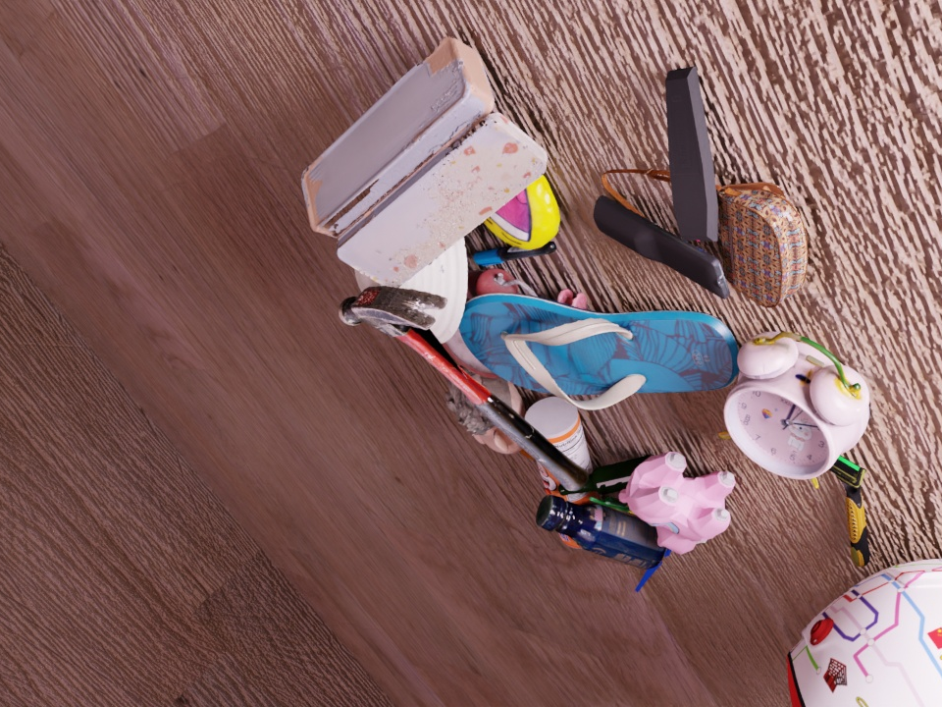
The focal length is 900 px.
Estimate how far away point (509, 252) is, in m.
0.897
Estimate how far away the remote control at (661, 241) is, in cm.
73.8
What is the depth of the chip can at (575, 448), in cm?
108.8
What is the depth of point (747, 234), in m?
0.693
